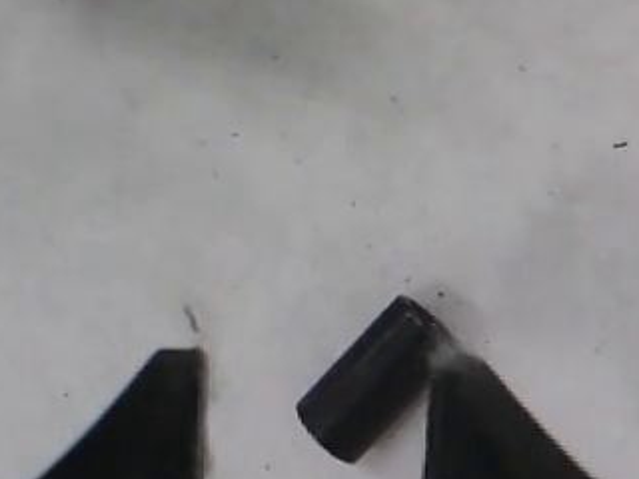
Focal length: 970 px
grip width for the black sleeve: 17mm.
the black sleeve tip-to-tip length: 36mm.
the black sleeve camera depth: 203mm.
